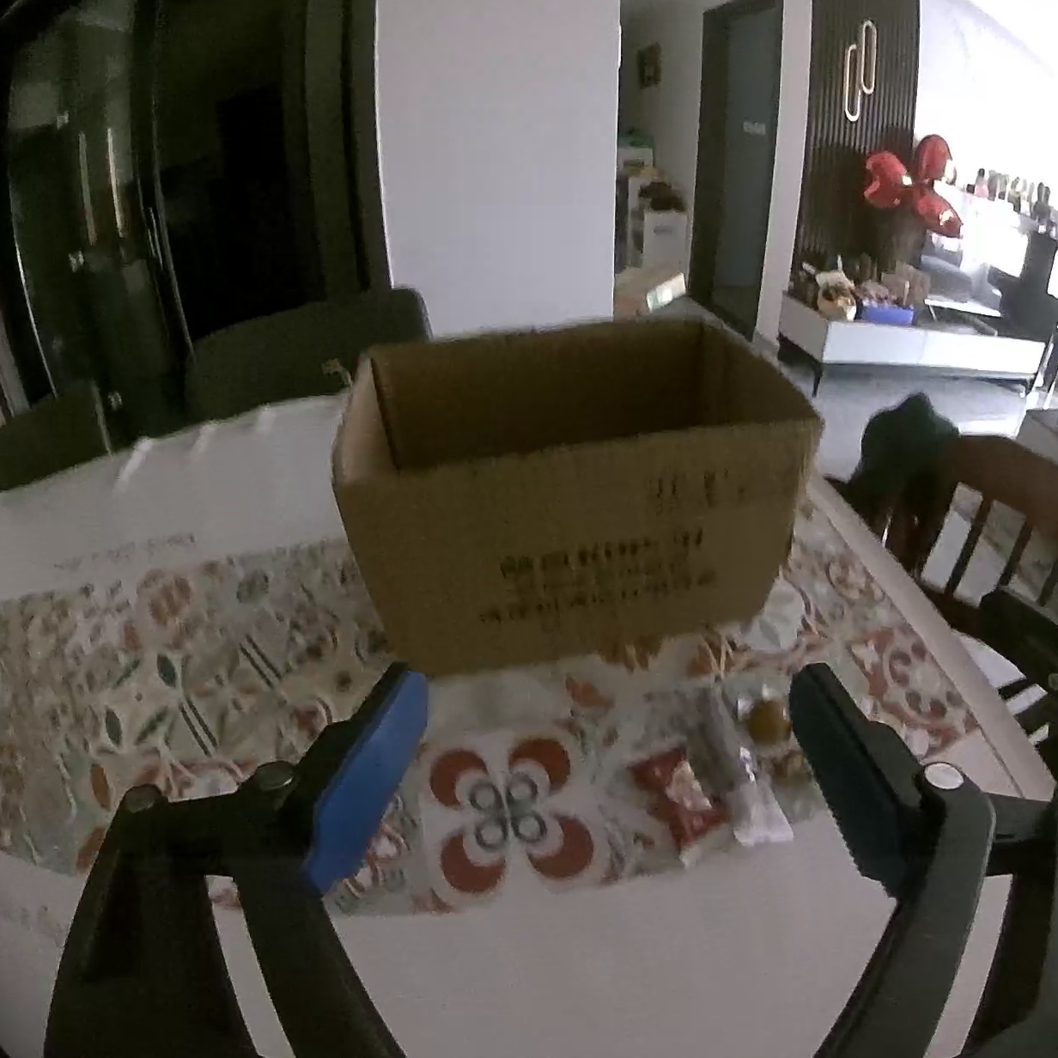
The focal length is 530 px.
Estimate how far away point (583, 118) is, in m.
1.02
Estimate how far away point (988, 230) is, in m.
2.13
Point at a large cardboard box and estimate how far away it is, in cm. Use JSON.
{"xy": [539, 496], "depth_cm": 22.3}
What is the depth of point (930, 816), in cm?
6.3
